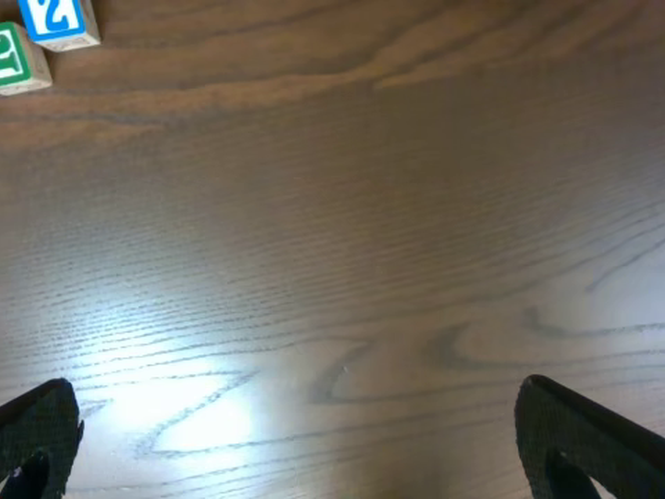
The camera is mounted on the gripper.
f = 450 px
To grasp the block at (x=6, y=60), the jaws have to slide left.
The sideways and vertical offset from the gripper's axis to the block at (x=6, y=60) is 152 mm to the left and 63 mm up.
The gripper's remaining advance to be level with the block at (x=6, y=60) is 184 mm.
